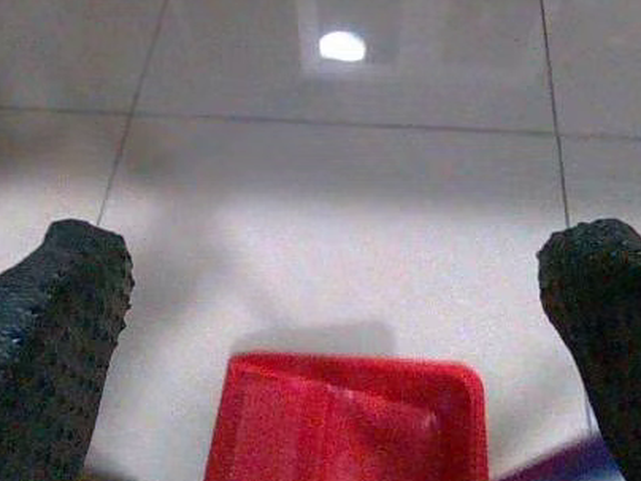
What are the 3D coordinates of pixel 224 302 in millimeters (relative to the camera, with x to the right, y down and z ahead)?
(-107, 67, 704)

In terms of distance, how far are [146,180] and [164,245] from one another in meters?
0.097

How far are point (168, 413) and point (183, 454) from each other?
0.043 m

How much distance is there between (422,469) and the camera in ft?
1.991

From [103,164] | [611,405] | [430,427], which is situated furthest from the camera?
[103,164]

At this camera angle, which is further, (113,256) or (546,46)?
(546,46)

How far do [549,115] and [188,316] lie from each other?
1.636 feet

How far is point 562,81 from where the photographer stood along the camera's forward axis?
2.633 ft

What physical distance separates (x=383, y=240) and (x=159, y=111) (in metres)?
0.346

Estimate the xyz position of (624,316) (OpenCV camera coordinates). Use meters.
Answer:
(0.039, 0.010, 0.083)

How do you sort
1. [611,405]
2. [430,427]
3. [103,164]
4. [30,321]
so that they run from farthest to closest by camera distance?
[103,164] > [430,427] > [611,405] > [30,321]

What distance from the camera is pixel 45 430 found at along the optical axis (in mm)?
70

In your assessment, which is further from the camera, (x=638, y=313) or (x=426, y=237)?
(x=426, y=237)

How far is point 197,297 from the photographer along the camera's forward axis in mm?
709

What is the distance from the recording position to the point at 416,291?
0.697 m

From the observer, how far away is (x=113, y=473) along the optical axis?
2.070ft

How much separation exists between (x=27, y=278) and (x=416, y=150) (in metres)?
0.729

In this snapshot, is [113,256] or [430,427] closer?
[113,256]

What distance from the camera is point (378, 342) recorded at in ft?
2.211

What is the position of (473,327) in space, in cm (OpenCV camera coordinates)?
(15.8, 8.9, 67.4)

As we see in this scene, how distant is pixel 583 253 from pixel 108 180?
765mm

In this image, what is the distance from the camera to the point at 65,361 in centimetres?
7.6

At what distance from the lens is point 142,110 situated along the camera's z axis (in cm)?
82.8
